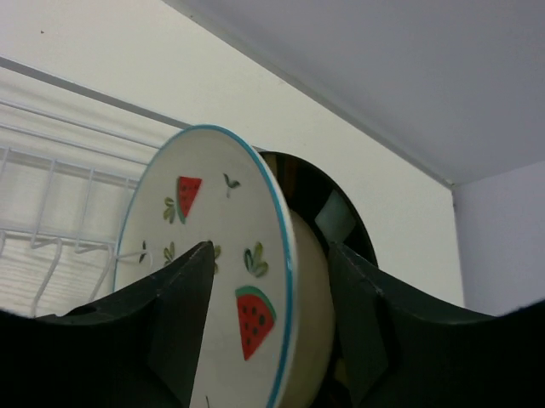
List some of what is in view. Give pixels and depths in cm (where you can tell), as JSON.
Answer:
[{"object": "white watermelon plate", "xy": [230, 225]}, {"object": "dark striped plate", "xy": [328, 204], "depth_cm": 19.1}]

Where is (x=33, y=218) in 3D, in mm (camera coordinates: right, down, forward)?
(-192, 13, 270)

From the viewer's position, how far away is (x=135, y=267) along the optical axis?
0.886 feet

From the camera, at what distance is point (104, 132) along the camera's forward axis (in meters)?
0.32

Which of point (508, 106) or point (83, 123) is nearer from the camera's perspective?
point (83, 123)

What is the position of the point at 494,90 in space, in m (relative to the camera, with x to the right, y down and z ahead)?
(0.350, -0.175, 0.517)

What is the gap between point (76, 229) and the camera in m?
0.29

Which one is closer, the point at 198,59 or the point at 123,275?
the point at 123,275

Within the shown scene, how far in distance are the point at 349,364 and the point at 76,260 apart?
25.4cm

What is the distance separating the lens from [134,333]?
0.218 ft

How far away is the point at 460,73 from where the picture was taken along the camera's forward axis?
495 millimetres

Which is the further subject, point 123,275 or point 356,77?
point 356,77

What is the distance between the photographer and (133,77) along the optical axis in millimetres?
355

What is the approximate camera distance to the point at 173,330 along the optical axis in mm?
91

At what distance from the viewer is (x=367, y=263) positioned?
112 mm

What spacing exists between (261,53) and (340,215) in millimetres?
386

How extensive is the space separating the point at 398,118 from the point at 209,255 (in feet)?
1.84

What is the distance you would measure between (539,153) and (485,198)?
0.14 metres
